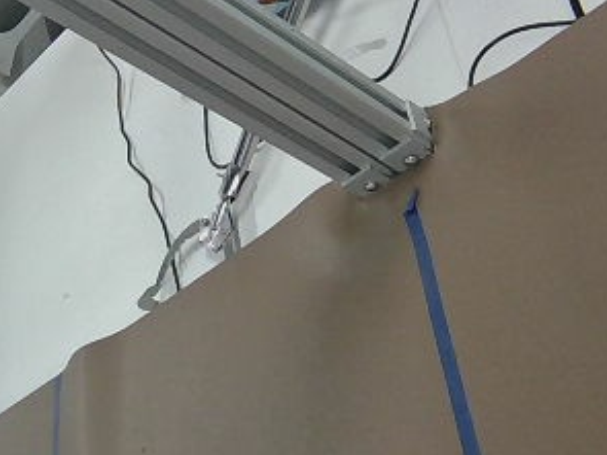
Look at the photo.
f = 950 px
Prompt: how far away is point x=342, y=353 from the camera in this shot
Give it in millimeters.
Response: Seen from the camera, point x=342, y=353 lies at a depth of 611 mm.

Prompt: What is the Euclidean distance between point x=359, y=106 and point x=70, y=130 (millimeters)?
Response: The 3D distance between point x=359, y=106 and point x=70, y=130 comes to 775 mm.

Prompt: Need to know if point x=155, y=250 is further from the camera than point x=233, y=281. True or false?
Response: true

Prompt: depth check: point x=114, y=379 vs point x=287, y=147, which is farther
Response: Out of point x=114, y=379 and point x=287, y=147, the one further from the camera is point x=114, y=379.

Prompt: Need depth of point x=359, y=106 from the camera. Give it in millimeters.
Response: Seen from the camera, point x=359, y=106 lies at a depth of 570 mm.

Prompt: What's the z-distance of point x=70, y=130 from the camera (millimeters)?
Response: Point x=70, y=130 sits 1260 mm from the camera.

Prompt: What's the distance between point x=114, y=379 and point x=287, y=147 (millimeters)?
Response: Point x=114, y=379 and point x=287, y=147 are 295 mm apart.

